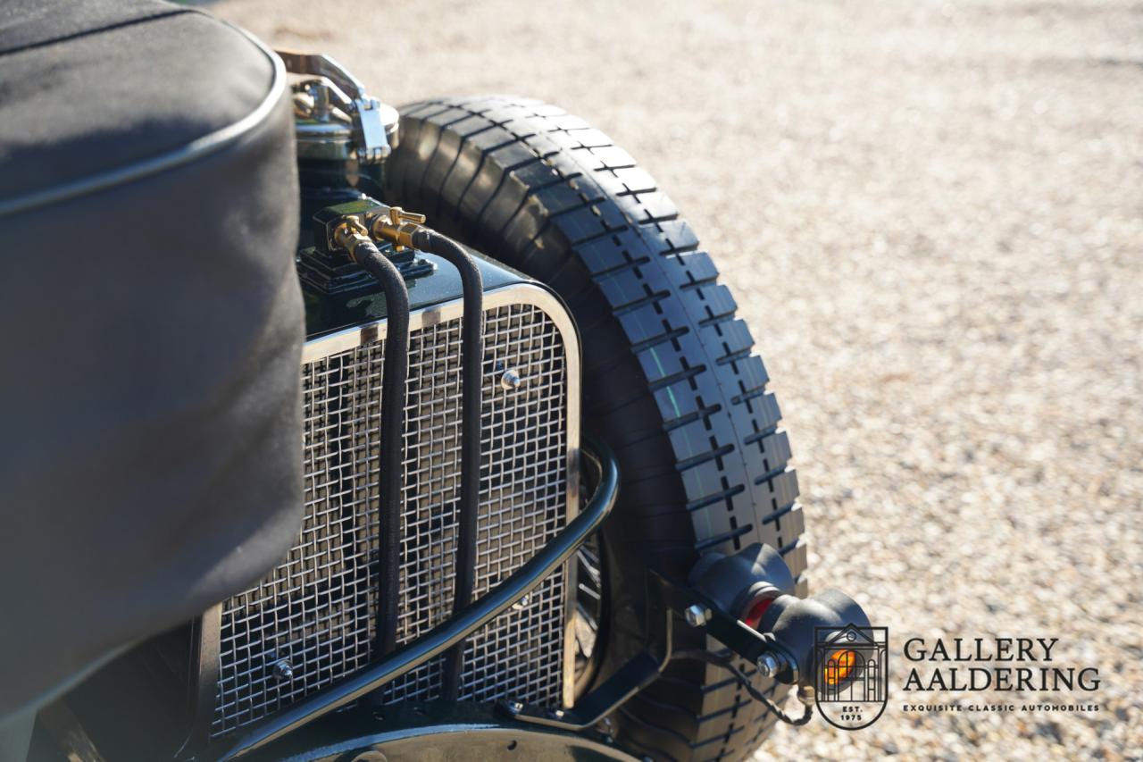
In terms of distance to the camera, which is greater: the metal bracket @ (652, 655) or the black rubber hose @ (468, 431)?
The metal bracket
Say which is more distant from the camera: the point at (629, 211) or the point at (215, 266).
The point at (629, 211)
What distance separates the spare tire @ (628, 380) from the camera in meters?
Approximately 1.56m
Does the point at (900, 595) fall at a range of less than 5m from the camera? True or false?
True
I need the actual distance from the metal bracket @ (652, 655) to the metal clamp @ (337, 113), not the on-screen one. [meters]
Approximately 0.56m
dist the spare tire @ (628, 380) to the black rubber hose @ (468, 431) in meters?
Approximately 0.24m
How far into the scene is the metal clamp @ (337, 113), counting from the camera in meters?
Approximately 1.51m
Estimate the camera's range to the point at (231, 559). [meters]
Approximately 1.06m
